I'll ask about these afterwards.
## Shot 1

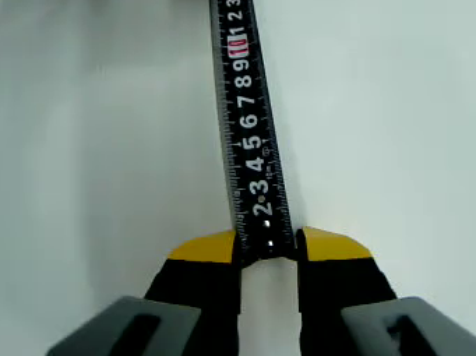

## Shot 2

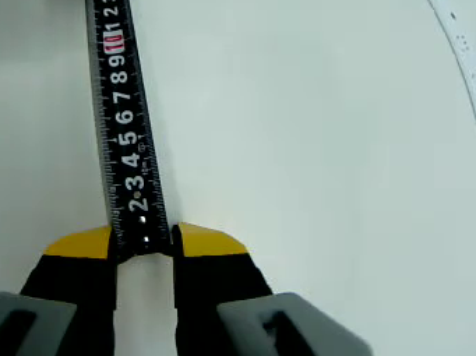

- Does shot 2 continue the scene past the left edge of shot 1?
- No
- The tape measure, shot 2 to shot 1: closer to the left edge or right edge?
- Right edge
